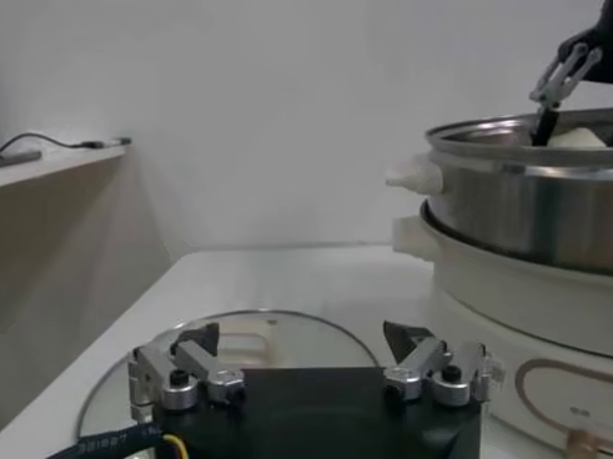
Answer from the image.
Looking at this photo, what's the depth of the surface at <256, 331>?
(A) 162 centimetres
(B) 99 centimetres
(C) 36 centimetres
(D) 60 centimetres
C

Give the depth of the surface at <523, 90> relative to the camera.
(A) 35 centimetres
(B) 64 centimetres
B

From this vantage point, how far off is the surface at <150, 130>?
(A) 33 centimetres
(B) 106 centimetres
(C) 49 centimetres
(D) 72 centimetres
D

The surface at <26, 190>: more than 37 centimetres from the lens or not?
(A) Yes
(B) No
A

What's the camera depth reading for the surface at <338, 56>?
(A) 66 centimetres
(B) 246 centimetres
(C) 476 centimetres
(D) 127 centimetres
A

